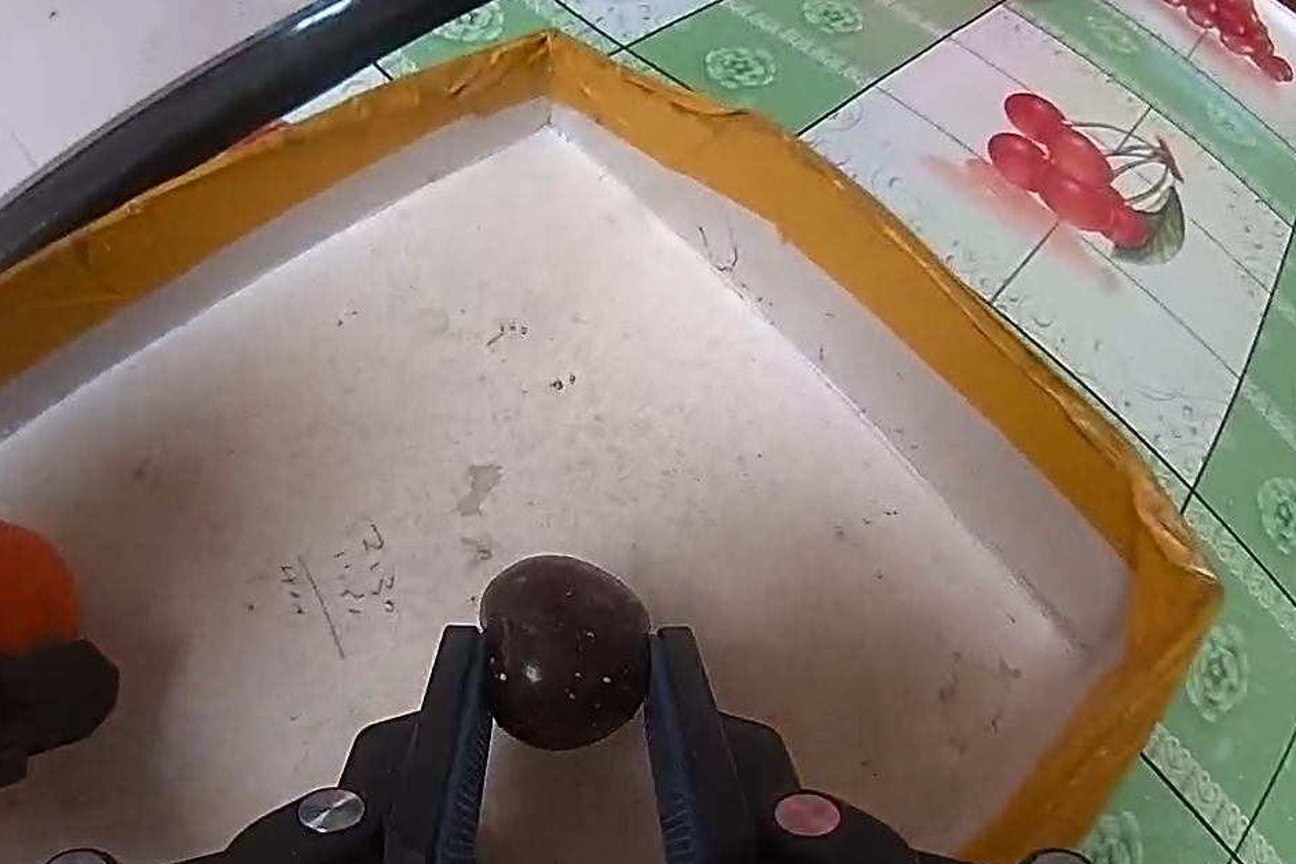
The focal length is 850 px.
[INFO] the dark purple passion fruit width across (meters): 0.023
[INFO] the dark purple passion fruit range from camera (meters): 0.110
